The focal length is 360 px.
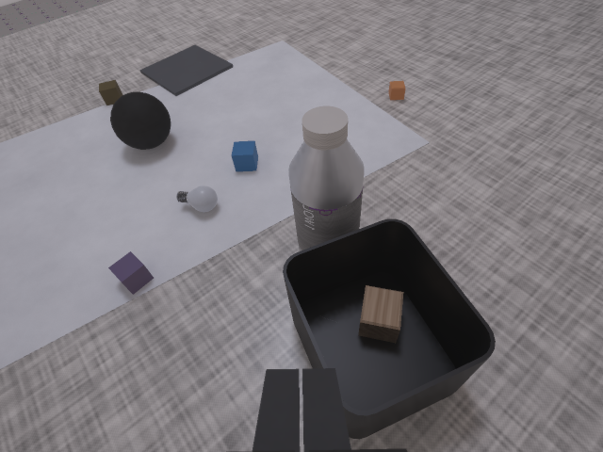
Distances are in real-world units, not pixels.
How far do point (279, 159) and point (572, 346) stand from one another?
32.3 centimetres

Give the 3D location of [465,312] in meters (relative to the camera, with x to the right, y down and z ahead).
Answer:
(0.103, 0.054, 0.227)

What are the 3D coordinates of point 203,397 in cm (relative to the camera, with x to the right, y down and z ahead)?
(-7.3, 12.7, 26.9)

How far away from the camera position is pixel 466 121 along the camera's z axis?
17.58 inches

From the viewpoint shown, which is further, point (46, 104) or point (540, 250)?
point (46, 104)

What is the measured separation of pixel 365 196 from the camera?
1.254 ft

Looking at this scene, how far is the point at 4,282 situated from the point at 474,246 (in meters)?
0.443

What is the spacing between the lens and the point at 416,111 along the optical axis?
1.532ft

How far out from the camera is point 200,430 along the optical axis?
255 millimetres

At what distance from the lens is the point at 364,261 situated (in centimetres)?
29.6

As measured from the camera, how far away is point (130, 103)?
1.332ft

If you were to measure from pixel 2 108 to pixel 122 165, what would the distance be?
275 millimetres

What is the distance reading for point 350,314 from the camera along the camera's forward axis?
0.978ft

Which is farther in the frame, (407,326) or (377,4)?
(377,4)

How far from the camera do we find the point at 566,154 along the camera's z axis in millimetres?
399

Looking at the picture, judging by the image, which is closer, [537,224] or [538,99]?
[537,224]

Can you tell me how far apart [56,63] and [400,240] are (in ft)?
2.213
